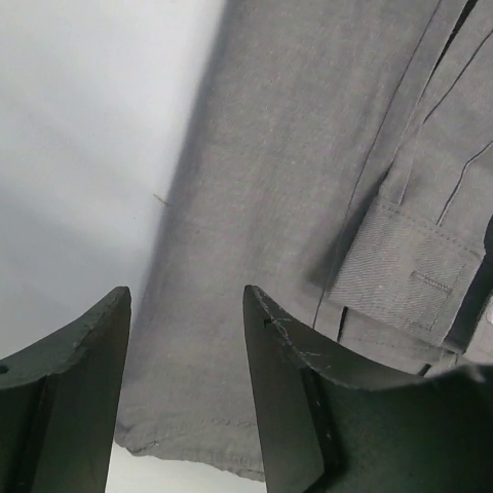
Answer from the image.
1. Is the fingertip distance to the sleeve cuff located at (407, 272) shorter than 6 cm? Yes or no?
No.
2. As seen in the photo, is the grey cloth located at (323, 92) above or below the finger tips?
The grey cloth located at (323, 92) appears above the finger tips in the photo.
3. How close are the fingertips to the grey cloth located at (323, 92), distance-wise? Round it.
It measures 10 cm.
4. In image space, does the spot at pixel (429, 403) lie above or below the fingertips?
The spot at pixel (429, 403) appears below the fingertips in the shot.
